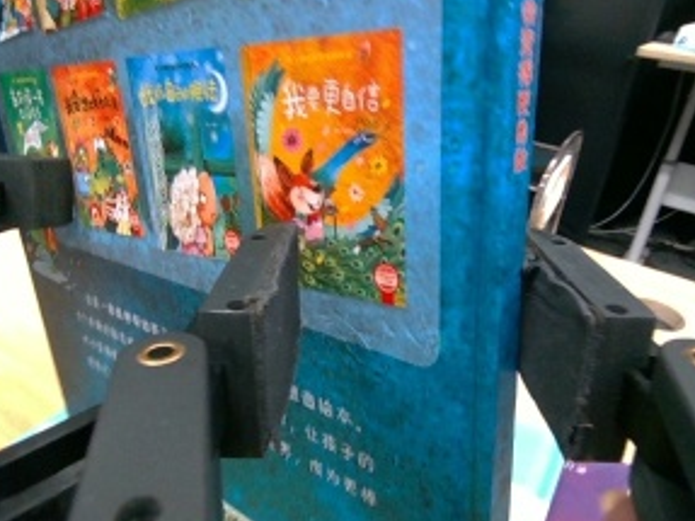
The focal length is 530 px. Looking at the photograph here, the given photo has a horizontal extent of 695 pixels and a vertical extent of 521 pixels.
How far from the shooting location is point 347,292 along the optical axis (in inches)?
3.85

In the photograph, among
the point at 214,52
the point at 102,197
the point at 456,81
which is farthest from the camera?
the point at 102,197

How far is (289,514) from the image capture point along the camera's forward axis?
147 mm

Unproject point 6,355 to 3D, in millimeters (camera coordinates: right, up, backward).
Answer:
(-238, -66, -372)

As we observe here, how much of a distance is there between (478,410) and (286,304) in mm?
37

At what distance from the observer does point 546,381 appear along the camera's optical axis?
8.3 centimetres

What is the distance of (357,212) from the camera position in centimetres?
9.1

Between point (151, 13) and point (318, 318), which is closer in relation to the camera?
point (318, 318)

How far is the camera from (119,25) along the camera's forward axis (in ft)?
0.47

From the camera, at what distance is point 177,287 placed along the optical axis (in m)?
0.15

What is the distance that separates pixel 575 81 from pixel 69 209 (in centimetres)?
177.1

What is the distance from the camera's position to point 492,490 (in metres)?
0.09

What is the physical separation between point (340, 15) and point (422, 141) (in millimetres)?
24

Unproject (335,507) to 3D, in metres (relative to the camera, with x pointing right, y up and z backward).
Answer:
(-0.003, -0.059, -0.127)

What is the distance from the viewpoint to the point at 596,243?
5.994 feet

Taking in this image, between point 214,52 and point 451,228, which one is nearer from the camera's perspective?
point 451,228

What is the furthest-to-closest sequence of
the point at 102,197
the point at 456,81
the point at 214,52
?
the point at 102,197, the point at 214,52, the point at 456,81

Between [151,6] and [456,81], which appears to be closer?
[456,81]

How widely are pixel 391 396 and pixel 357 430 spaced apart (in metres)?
0.02

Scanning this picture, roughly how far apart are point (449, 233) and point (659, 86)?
189.5 cm

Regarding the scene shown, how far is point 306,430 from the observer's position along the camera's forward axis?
126 mm

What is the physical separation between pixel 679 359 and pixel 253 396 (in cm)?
5.7

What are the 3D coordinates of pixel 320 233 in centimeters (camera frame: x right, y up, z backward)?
(-0.5, 0.5, -9.8)
